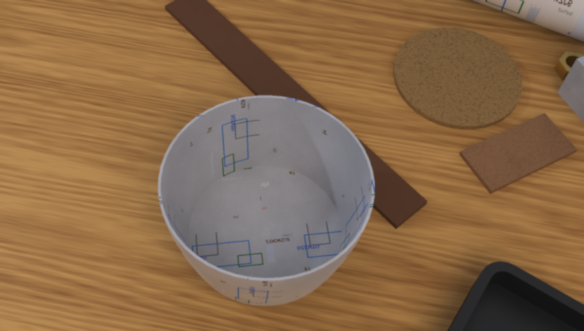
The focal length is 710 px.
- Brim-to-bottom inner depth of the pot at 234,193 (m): 0.057
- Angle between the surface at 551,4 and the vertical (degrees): 23
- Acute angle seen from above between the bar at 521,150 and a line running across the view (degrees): 28
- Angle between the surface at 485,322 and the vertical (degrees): 90
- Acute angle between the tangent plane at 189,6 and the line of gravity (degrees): 90
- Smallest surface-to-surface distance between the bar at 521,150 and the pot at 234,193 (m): 0.091
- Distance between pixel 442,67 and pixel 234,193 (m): 0.178
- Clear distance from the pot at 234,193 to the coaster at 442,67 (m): 0.089
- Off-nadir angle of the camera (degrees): 33
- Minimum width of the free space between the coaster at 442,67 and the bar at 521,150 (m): 0.009
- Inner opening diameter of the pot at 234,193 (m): 0.113
